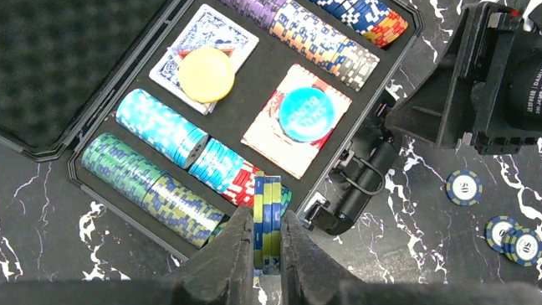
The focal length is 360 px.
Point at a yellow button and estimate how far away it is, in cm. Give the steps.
Location: (207, 74)
Opposite edges: (196, 49), (215, 101)
Apparent span = √((215 − 196)² + (101 − 49)²) = 55 px
Actual span ≈ 5.2 cm
Distance = focal length × actual span / apparent span = 360 × 5.2 / 55 = 34.0 cm
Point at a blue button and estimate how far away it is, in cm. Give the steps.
Location: (307, 115)
Opposite edges: (299, 88), (312, 141)
Apparent span = √((312 − 299)² + (141 − 88)²) = 55 px
Actual span ≈ 4.9 cm
Distance = focal length × actual span / apparent span = 360 × 4.9 / 55 = 32.1 cm
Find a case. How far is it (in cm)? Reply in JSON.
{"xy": [66, 44], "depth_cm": 31.2}
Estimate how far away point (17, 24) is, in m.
0.289
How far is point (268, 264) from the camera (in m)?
0.132
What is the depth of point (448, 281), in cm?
38.6
